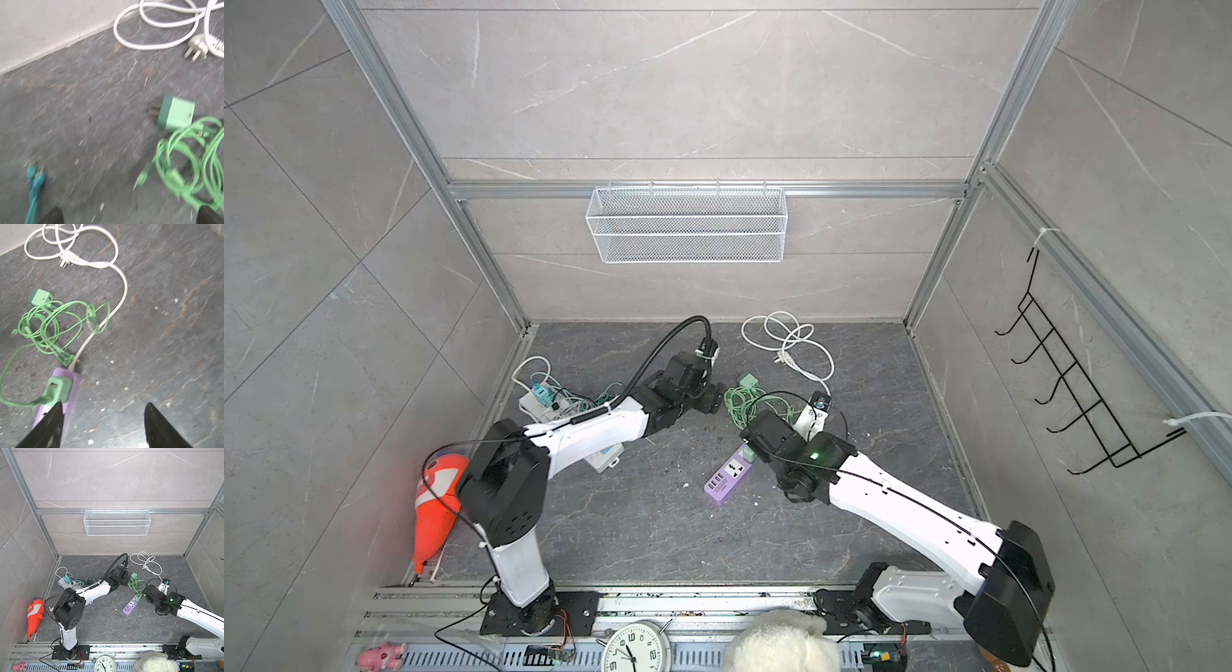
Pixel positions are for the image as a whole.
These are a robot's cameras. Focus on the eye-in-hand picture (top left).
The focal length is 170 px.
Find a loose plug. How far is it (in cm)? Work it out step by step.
Position in the image: (177, 113)
Endpoints: (167, 130), (174, 96)
Size in the image = sqrt((174 - 167)^2 + (130 - 96)^2) = 35 px
Real size ≈ 4.6 cm
Depth = focal length * real size / size in the image = 170 * 4.6 / 35 = 22.3 cm
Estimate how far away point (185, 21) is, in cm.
32.4
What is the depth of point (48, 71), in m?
0.328
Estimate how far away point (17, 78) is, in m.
0.329
